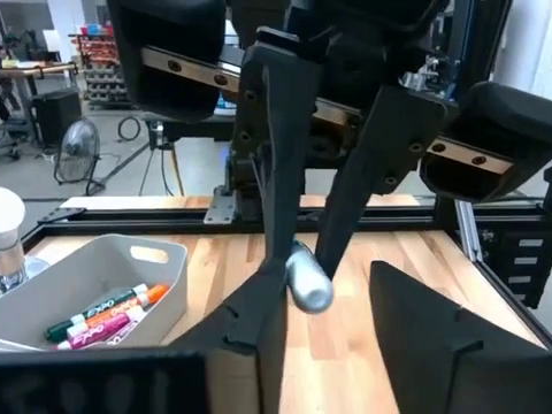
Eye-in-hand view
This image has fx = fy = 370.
Operator: How far apart are point (175,278) and point (442,99) in real space, point to point?
(A) 27.3 centimetres (B) 42.4 centimetres (C) 66.0 centimetres
Robot: (B) 42.4 centimetres
Operator: How much distance separates the camera from point (89,158)?
(A) 99.3 centimetres (B) 174.4 centimetres (C) 56.5 centimetres (D) 306.4 centimetres
Robot: (D) 306.4 centimetres
Operator: How much distance separates the camera from point (242,209)?
(A) 67.3 centimetres (B) 239.2 centimetres (C) 126.8 centimetres
Robot: (A) 67.3 centimetres
Operator: Estimate the camera's range to point (542,154).
(A) 14.6 centimetres (B) 24.5 centimetres
Robot: (A) 14.6 centimetres
Operator: Can you tell how far point (442,99) is from the camera?
(A) 24.8 centimetres (B) 14.1 centimetres
Robot: (B) 14.1 centimetres
